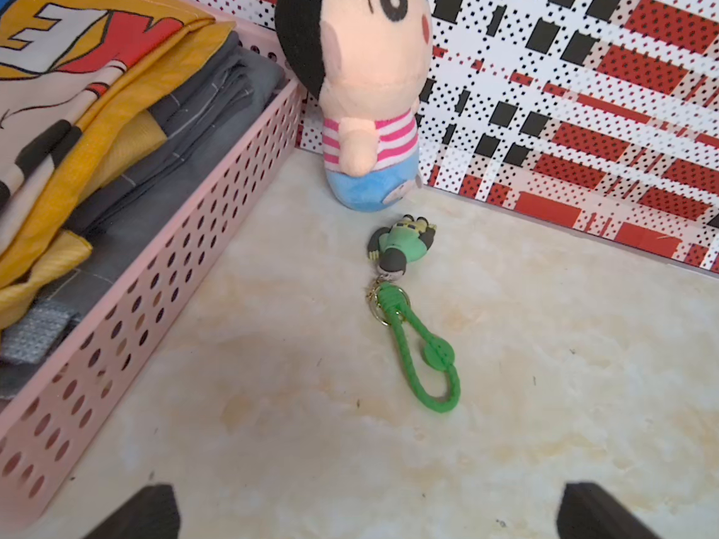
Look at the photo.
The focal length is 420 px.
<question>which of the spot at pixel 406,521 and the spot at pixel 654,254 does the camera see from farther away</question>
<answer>spot at pixel 654,254</answer>
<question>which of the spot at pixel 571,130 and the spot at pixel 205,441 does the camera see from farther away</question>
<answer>spot at pixel 571,130</answer>
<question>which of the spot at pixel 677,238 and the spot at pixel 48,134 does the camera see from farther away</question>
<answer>spot at pixel 677,238</answer>
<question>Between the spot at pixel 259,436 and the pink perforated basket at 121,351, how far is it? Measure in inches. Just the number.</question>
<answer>3.3</answer>
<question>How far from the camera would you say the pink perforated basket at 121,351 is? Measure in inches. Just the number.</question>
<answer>8.3</answer>
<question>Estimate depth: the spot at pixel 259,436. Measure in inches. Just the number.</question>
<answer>9.4</answer>
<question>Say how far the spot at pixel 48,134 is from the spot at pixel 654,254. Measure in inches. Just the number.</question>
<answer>21.5</answer>
